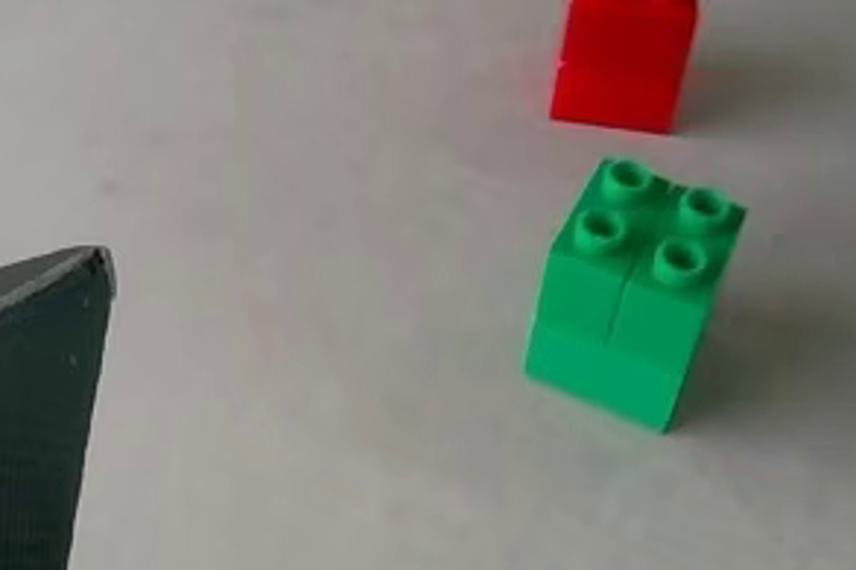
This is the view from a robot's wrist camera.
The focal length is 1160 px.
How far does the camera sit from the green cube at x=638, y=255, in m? 0.215 m
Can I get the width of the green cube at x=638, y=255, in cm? 3.1 cm
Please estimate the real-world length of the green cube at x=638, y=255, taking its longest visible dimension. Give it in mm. 47 mm
